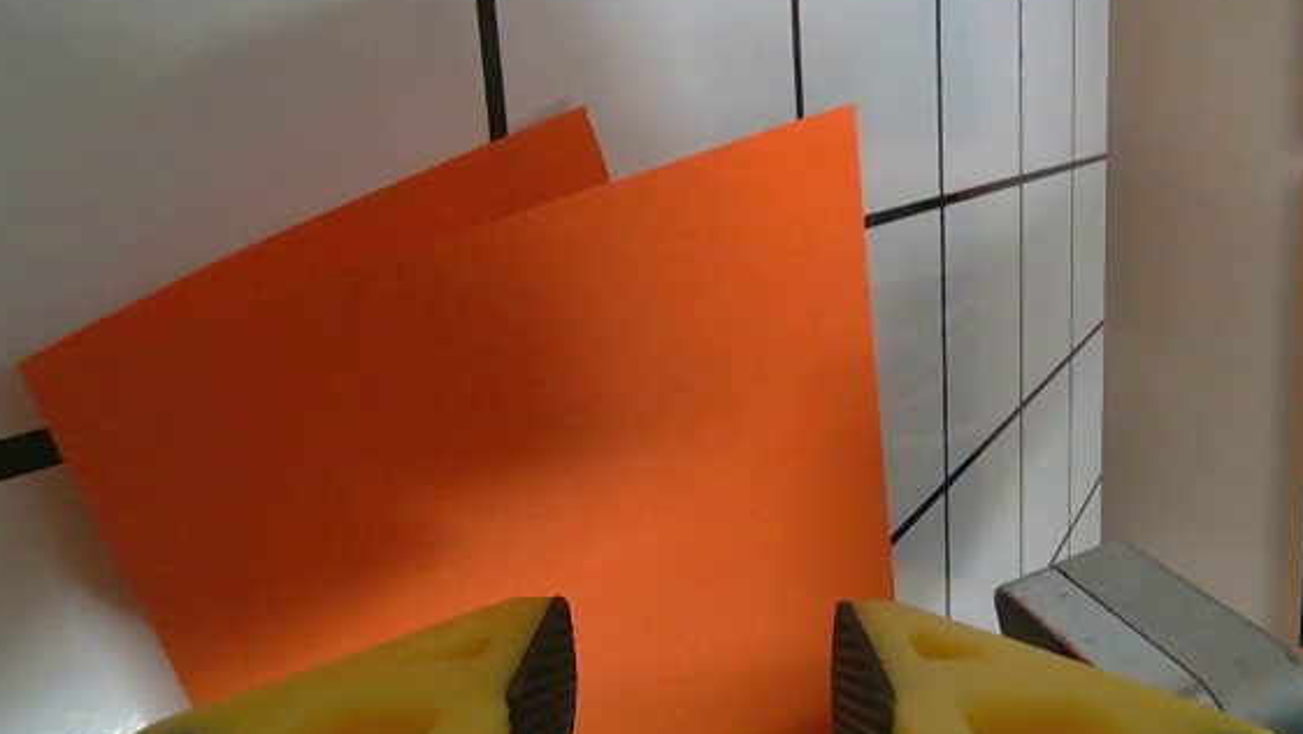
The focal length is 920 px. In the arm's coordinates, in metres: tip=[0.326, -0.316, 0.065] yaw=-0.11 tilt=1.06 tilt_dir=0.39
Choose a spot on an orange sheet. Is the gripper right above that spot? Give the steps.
Orange sheet: at (598, 398)
Spot straight below the gripper: (435, 571)
Offset right in the picture ~ 0.017 m
Offset up in the picture ~ 0.021 m
Picture right, in the arm's axes = (cos(yaw), sin(yaw)) = (cos(-0.11), sin(-0.11)) = (0.994, -0.110)
Picture up, in the arm's axes = (-sin(yaw), cos(yaw)) = (0.110, 0.994)
Move = offset right * picture right + offset up * picture up = 0.017 * (0.994, -0.110) + 0.021 * (0.110, 0.994) = (0.019, 0.019) m
Goal = tip + move = (0.326, -0.316) + (0.019, 0.019) = (0.345, -0.297) m
Length of the move = sqrt(0.019**2 + 0.019**2) = 0.027 m
Lined up (within 0.02 m)? 0.027 >= 0.02, so no
